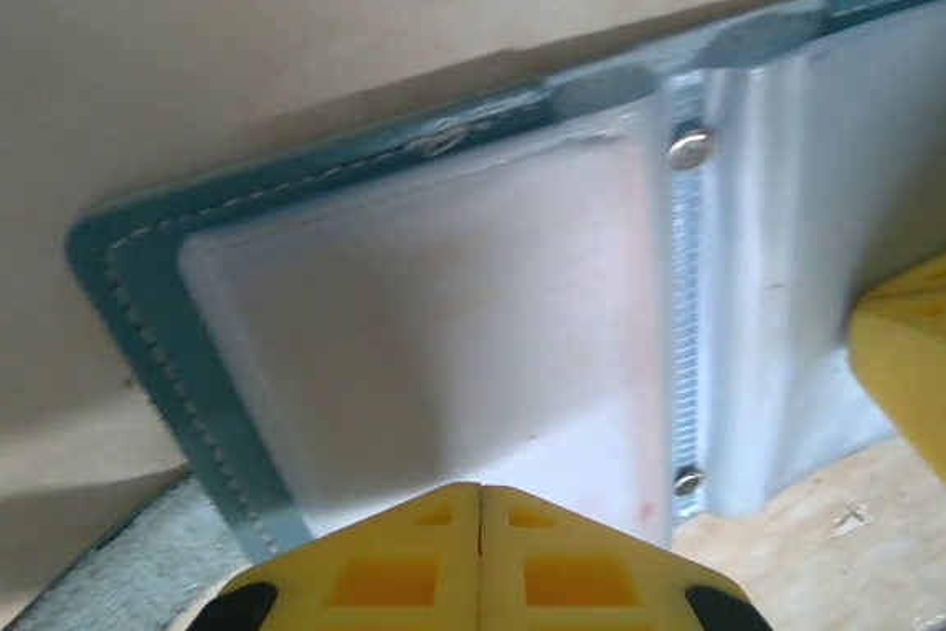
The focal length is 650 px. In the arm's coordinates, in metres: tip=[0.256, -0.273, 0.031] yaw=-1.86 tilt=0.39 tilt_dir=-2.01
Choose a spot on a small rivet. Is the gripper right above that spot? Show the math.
Small rivet: at (694, 146)
Spot straight below the gripper: (456, 467)
Error right in the picture ≈ 0.035 m
Error up in the picture ≈ 0.048 m
Picture right, in the arm's axes = (cos(yaw), sin(yaw)) = (cos(-1.86), sin(-1.86)) = (-0.285, -0.958)
Picture up, in the arm's axes = (-sin(yaw), cos(yaw)) = (0.958, -0.285)
Move = error right × picture right + error up × picture up = 0.035 × (-0.285, -0.958) + 0.048 × (0.958, -0.285) = (0.036, -0.047) m
Goal = tip + move = (0.256, -0.273) + (0.036, -0.047) = (0.292, -0.320) m
Distance to move = √(0.036² + (-0.047)²) = 0.059 m
Lined up (within 0.02 m)? 0.059 ≥ 0.02, so no
